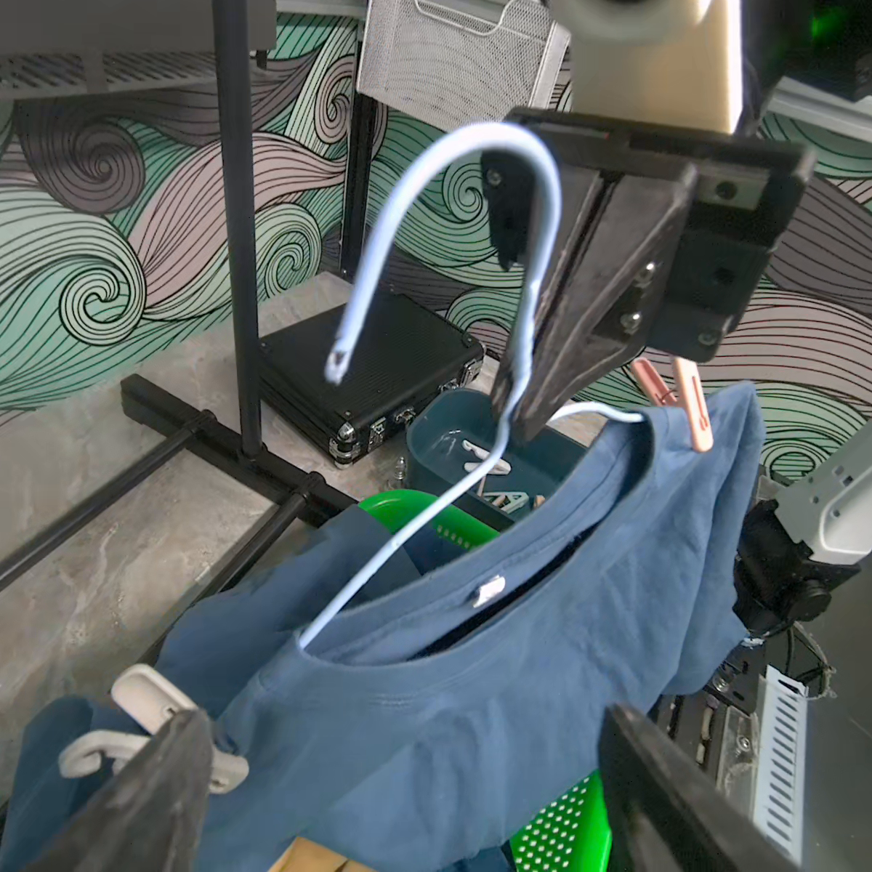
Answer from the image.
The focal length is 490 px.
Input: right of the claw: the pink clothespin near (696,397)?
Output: Yes
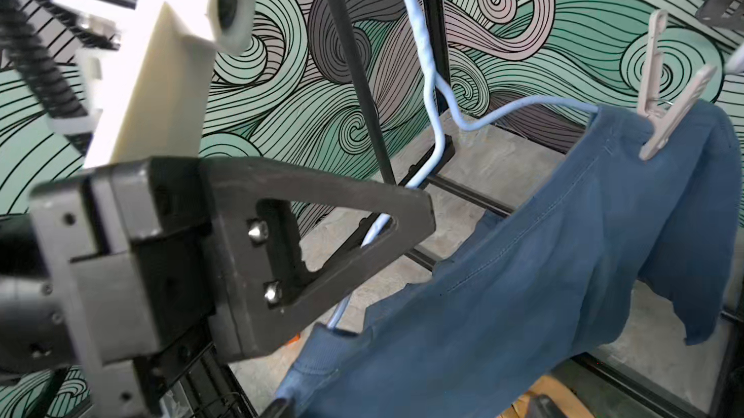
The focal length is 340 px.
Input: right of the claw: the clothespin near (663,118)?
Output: Yes
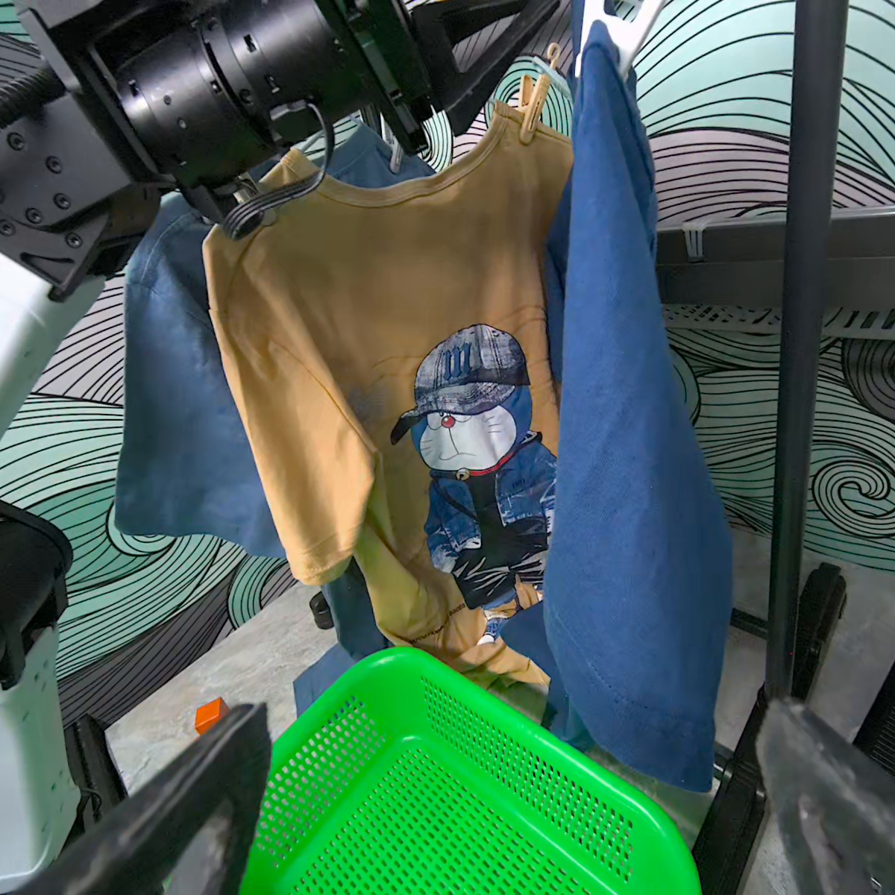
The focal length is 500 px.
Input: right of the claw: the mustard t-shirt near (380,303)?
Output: No
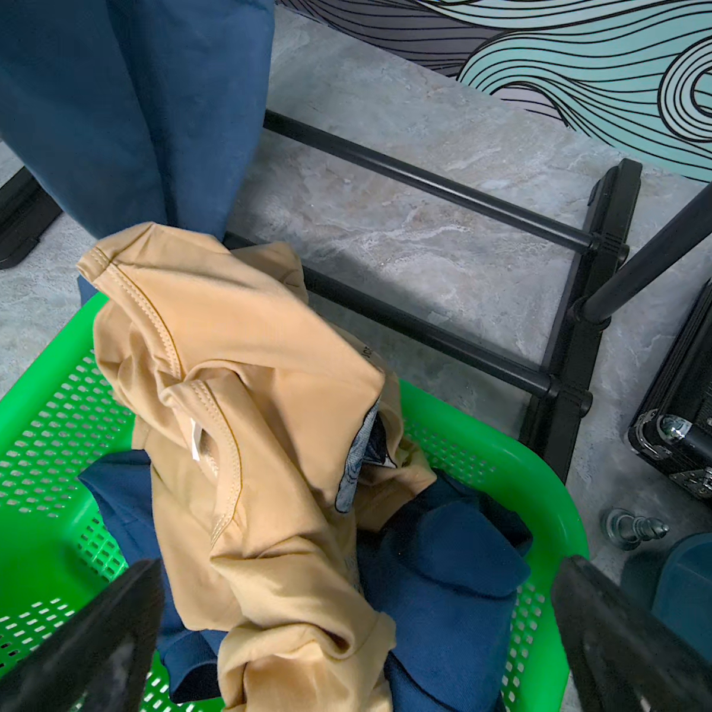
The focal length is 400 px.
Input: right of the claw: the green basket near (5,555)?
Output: No
